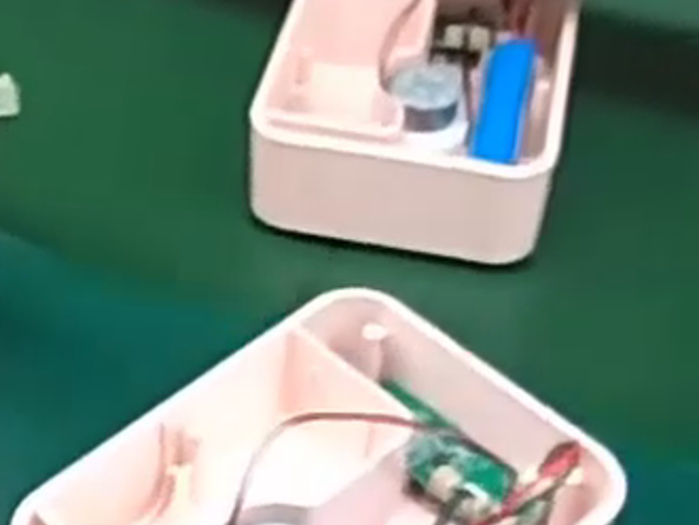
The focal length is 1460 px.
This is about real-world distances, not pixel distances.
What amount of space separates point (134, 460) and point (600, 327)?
0.172 meters

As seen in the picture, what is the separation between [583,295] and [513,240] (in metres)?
0.031

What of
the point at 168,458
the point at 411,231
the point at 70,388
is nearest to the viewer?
the point at 168,458

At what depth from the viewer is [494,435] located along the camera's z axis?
15.48 inches

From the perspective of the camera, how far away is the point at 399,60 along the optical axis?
509 millimetres

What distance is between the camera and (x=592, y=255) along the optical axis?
1.585ft

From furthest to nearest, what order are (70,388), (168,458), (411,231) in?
(411,231) → (70,388) → (168,458)

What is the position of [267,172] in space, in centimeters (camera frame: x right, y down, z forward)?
(-2.7, -3.0, 49.1)

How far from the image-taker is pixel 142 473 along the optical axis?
1.214 feet

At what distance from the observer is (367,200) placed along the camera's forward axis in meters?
0.490

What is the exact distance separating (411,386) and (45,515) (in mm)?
112

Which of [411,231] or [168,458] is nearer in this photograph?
[168,458]

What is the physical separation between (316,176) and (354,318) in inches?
3.75

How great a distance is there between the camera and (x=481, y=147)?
0.501 meters

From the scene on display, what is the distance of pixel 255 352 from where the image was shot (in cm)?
39.1

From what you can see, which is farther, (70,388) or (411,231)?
(411,231)

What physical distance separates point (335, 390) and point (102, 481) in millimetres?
71

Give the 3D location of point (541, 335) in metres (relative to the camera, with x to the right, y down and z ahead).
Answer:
(0.062, 0.024, 0.485)

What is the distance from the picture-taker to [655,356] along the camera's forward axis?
1.490 feet

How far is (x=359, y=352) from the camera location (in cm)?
40.6

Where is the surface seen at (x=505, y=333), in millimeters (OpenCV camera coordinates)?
(51, 24, 493)

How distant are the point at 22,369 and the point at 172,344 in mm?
46
